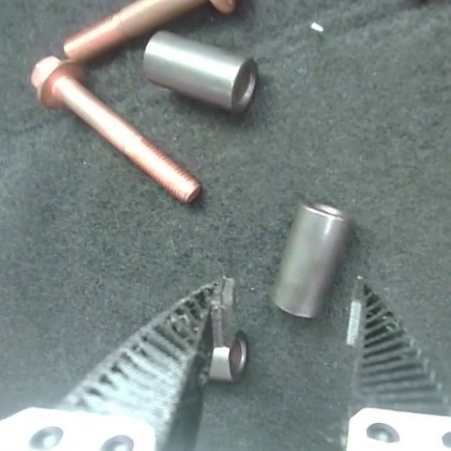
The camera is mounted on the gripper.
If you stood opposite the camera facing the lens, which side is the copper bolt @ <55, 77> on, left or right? Right.
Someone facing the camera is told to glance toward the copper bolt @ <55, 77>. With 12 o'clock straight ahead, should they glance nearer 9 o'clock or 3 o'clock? 3 o'clock.
